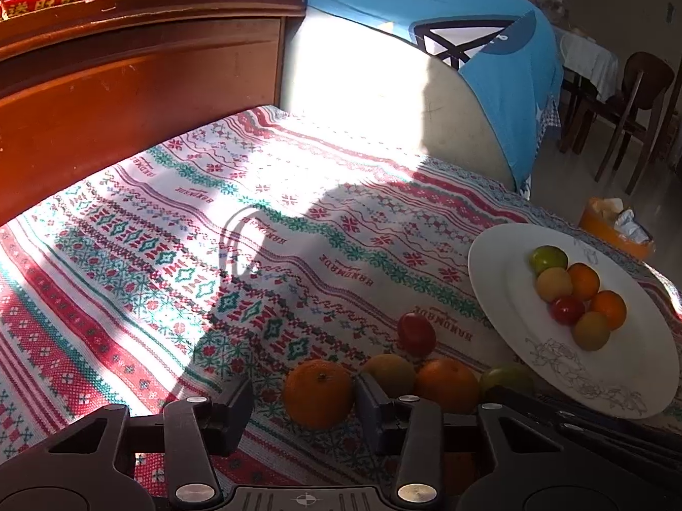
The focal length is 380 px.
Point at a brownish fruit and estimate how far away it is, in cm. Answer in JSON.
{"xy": [389, 374], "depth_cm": 16.7}
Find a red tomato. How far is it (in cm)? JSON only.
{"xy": [417, 333], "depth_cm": 19.6}
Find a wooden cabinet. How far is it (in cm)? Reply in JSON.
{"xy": [94, 94], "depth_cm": 24.4}
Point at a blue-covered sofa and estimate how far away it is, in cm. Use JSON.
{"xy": [434, 43], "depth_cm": 32.2}
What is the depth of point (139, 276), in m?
0.212
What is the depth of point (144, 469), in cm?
13.5
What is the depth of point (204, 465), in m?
0.070
